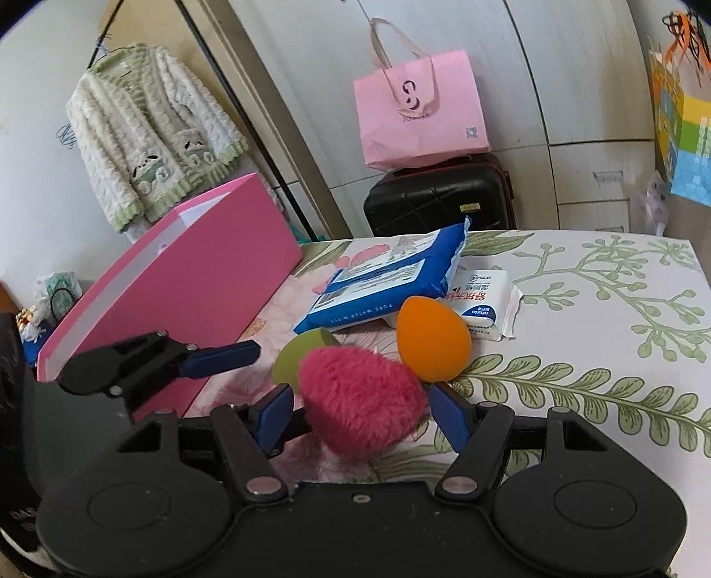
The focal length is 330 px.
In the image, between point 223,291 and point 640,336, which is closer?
point 640,336

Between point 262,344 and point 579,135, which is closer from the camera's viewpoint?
point 262,344

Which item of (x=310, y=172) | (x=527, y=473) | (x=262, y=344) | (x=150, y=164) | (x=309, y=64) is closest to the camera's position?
(x=527, y=473)

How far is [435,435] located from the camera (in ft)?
0.520

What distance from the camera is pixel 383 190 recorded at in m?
0.787

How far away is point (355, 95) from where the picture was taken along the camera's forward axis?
726mm

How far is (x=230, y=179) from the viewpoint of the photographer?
1.120 meters

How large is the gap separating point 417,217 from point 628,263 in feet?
2.023

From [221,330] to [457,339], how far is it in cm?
21.1

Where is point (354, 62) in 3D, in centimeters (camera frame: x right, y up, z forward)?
(-1.5, 68.5, 70.4)

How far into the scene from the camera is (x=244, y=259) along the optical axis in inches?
11.71

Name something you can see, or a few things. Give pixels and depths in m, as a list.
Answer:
- pink cardboard box (178, 288): 0.241 m
- floral worktop (578, 356): 0.153 m
- fluffy pink puff (361, 398): 0.151 m
- orange egg-shaped sponge (433, 340): 0.159 m

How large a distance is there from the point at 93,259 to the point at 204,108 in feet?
2.908

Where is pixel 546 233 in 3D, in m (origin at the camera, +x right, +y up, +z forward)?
(0.153, 0.067, 0.236)

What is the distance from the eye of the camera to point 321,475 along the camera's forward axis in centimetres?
16.6

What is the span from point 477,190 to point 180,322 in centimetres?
64.7

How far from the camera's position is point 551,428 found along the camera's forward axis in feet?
0.239

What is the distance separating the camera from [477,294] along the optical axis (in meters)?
0.187
